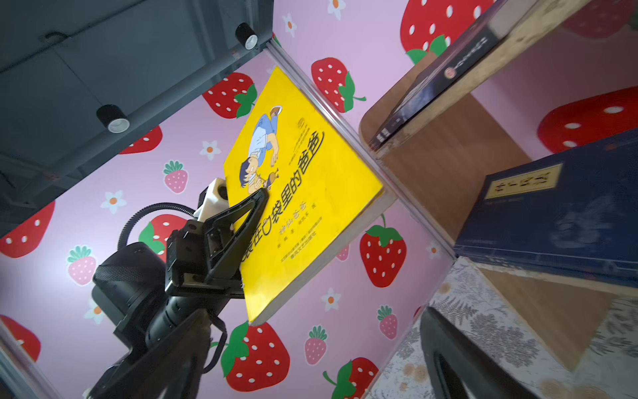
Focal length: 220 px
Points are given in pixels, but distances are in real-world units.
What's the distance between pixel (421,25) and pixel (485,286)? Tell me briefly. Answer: approx 58.2 cm
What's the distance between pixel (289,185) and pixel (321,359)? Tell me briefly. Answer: approx 64.7 cm
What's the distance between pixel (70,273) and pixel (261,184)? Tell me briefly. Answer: approx 71.5 cm
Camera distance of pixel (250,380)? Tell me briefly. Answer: About 60.6 cm.
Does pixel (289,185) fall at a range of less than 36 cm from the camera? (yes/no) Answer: yes
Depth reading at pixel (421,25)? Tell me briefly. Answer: Around 42.9 cm.
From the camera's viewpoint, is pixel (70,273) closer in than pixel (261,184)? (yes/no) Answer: no
